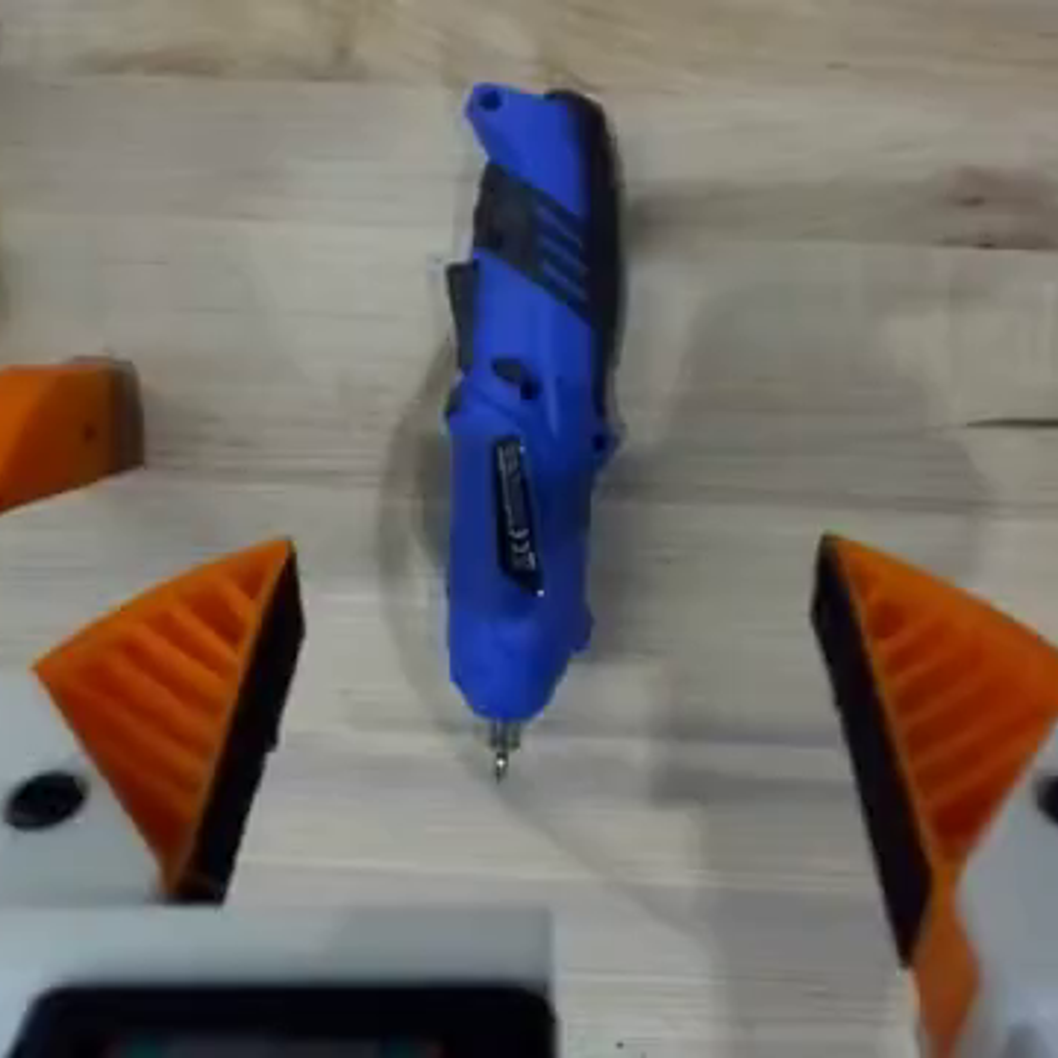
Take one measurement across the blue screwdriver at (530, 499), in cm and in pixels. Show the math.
Physical span: about 19.9 cm
Endpoints: (526, 724), (538, 96)
Apparent span = sqrt((538 - 526)^2 + (724 - 96)^2) = 628 px
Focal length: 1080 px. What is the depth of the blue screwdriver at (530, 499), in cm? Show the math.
Distance = focal length * physical span / apparent span = 1080 * 19.9 / 628 = 34.2 cm
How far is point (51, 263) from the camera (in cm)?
37.1
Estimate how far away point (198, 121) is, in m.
0.36
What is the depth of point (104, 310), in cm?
37.3
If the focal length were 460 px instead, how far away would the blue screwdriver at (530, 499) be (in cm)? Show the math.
Distance = focal length * physical span / apparent span = 460 * 19.9 / 628 = 14.6 cm
